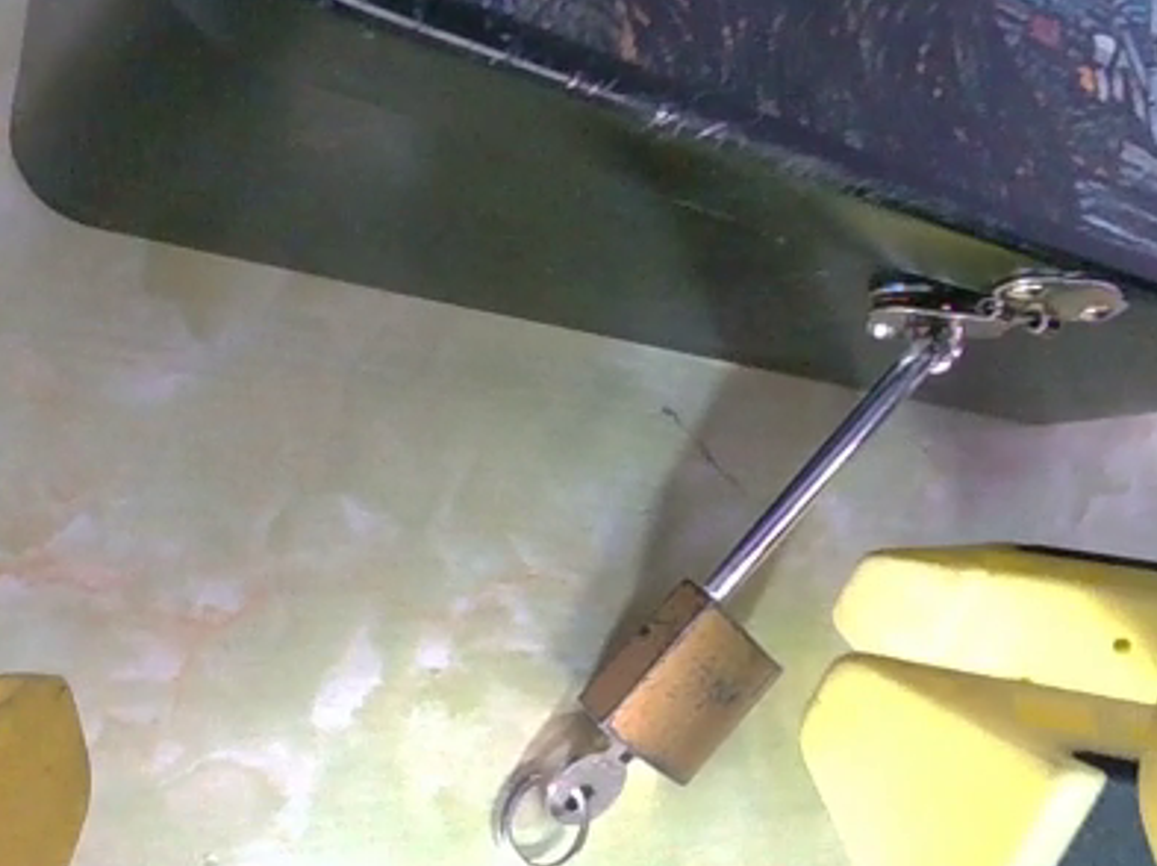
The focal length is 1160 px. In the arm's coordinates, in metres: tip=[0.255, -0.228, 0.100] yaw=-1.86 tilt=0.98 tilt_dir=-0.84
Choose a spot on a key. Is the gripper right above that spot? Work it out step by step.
Key: pixel (563, 796)
Where the gripper would land: (239, 643)
Offset right in the image: about 0.056 m
Offset up in the image: about -0.024 m
Image right, in the arm's axes = (cos(yaw), sin(yaw)) = (cos(-1.86), sin(-1.86)) = (-0.285, -0.958)
Image up, in the arm's axes = (-sin(yaw), cos(yaw)) = (0.958, -0.285)
Move = offset right * image right + offset up * image up = 0.056 * (-0.285, -0.958) + (-0.024) * (0.958, -0.285) = (-0.039, -0.047) m
Target = tip + move = (0.255, -0.228) + (-0.039, -0.047) = (0.216, -0.275) m
Distance to move = sqrt((-0.039)^2 + (-0.047)^2) = 0.061 m
Lined up (within 0.02 m)? 0.061 >= 0.02, so no
